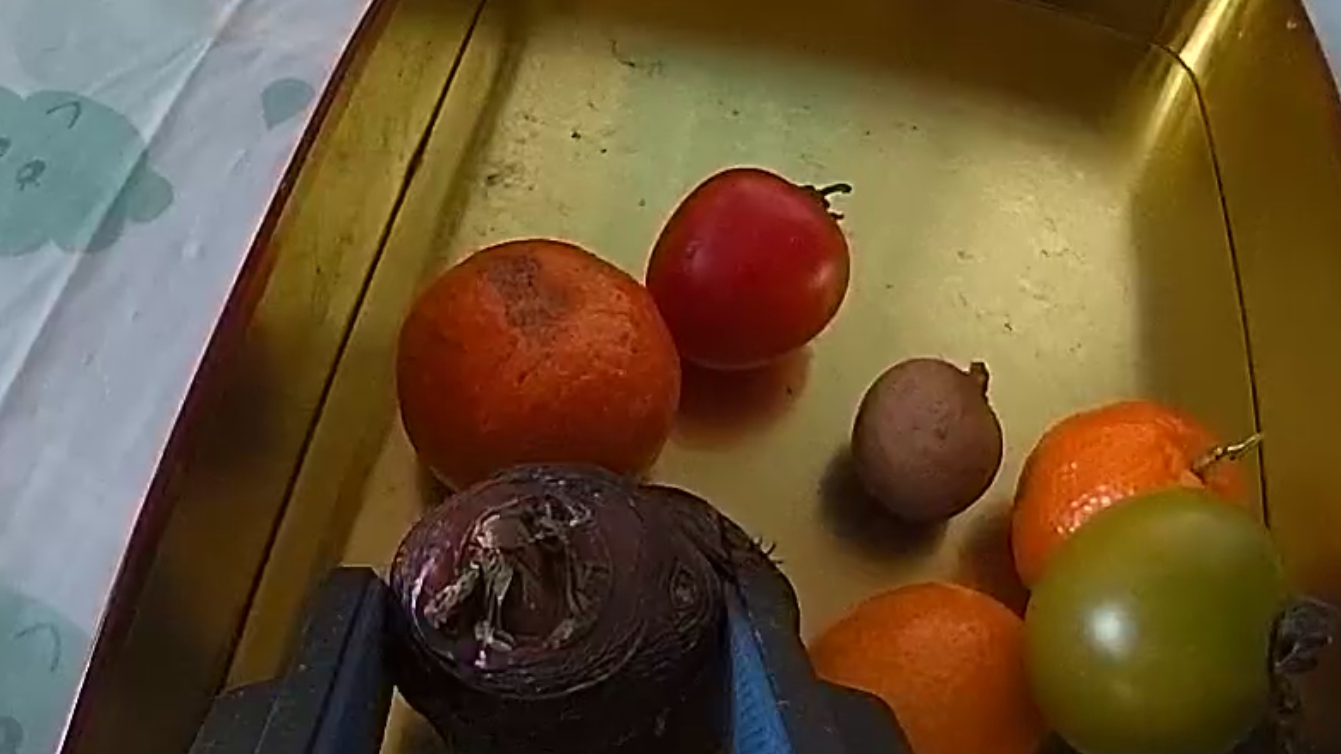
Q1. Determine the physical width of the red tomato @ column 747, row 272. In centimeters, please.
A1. Probably around 3.3 cm.

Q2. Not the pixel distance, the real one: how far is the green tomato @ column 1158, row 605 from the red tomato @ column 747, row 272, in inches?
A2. 3.2 in or so.

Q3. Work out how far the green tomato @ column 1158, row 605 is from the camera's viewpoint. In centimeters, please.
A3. Close to 10.4 cm.

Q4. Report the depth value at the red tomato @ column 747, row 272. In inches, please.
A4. That's 6.5 in.

